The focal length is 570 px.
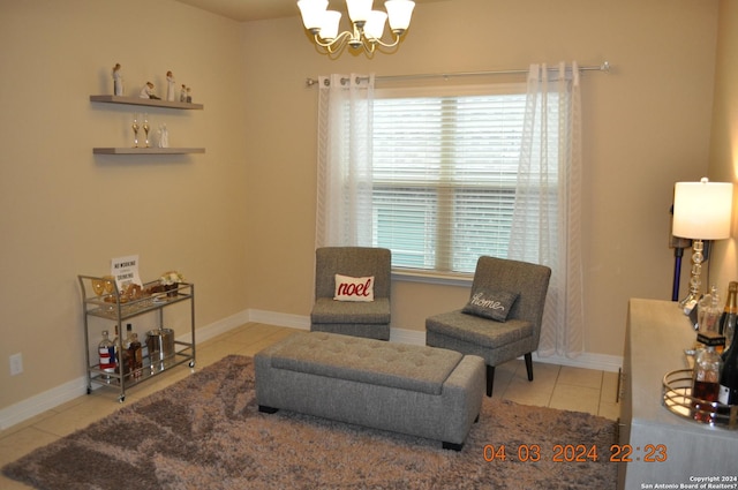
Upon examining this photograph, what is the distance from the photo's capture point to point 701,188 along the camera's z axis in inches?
114

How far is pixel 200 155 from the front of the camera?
15.6 feet

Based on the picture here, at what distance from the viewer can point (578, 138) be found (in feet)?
13.4

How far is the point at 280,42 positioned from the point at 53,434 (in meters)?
3.53

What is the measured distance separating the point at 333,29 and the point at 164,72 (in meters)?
1.99

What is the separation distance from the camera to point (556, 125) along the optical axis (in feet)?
13.6

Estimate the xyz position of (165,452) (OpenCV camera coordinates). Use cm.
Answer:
(-107, 109, 301)

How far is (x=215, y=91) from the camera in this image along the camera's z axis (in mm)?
4918

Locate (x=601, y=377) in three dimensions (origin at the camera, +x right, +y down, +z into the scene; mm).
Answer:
(1687, 963, 4156)

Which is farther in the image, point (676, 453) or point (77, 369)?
point (77, 369)

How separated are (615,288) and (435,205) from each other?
59.2 inches

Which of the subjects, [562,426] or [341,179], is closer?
[562,426]

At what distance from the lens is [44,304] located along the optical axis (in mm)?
3555

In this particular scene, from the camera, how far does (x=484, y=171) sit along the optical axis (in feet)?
14.7

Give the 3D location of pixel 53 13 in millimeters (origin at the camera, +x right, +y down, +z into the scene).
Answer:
(-1918, -1409, 3480)

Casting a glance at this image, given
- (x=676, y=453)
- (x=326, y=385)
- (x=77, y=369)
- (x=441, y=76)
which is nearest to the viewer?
(x=676, y=453)

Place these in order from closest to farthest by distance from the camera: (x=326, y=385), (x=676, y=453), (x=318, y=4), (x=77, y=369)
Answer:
(x=676, y=453)
(x=318, y=4)
(x=326, y=385)
(x=77, y=369)

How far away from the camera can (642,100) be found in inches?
156

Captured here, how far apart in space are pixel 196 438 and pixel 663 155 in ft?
11.6

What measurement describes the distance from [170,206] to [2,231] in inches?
52.5

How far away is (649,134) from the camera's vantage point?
3.98 m

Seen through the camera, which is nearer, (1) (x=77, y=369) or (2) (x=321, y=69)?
(1) (x=77, y=369)

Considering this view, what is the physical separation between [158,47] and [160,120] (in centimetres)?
54
